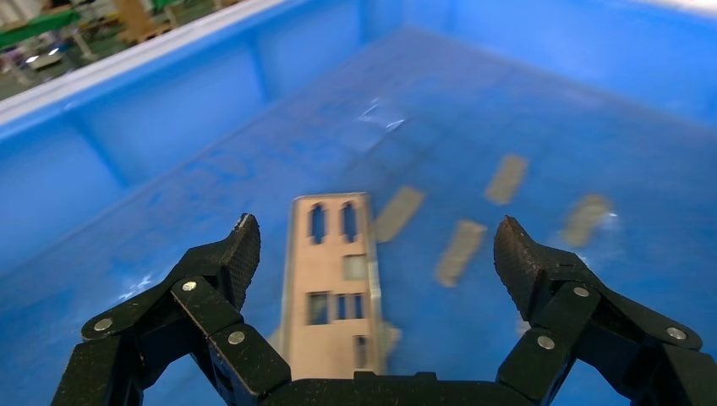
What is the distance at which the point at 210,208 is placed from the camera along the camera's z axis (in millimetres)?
255

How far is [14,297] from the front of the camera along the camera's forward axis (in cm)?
22.4

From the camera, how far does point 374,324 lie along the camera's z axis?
0.614 feet

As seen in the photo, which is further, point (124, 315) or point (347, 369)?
point (347, 369)

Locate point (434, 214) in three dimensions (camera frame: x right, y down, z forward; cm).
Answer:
(4.7, 0.4, 23.2)

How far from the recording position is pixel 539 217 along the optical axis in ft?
0.726

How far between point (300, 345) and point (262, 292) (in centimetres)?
4.2

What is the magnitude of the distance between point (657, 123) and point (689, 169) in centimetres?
5.2

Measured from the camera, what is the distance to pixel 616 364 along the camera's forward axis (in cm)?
10.2

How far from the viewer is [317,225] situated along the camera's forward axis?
0.235m

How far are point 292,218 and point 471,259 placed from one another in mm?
114

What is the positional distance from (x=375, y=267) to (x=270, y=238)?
0.234 feet

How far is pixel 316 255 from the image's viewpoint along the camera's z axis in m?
0.220

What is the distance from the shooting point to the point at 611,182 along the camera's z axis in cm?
23.3

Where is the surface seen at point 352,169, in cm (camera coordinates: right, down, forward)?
(-0.5, -2.7, 26.5)

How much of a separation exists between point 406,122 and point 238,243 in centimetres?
19.5

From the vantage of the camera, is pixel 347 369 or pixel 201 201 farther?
pixel 201 201

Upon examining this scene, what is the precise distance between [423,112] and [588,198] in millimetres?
136

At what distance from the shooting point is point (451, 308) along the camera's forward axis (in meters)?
0.190

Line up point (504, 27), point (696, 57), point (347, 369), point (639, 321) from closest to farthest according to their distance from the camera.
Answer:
point (639, 321), point (347, 369), point (696, 57), point (504, 27)

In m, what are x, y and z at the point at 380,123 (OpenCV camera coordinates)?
(0.017, -0.068, 0.296)

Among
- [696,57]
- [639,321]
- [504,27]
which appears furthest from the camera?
[504,27]

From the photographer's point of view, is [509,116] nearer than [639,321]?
No
